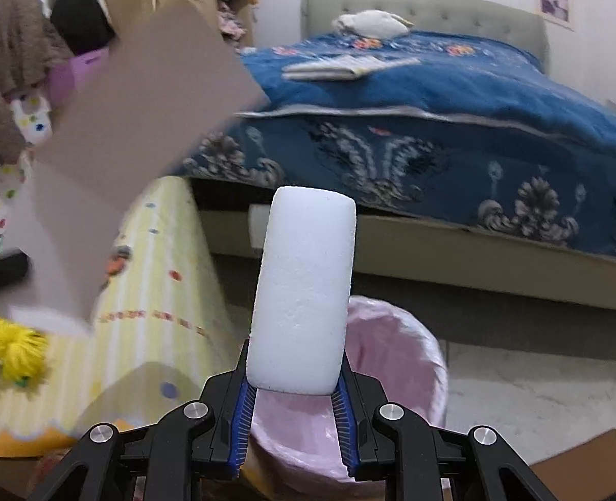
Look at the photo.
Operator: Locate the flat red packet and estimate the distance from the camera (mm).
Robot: No flat red packet in view, so I can't say.
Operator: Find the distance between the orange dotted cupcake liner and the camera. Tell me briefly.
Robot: I can't find the orange dotted cupcake liner in this picture.
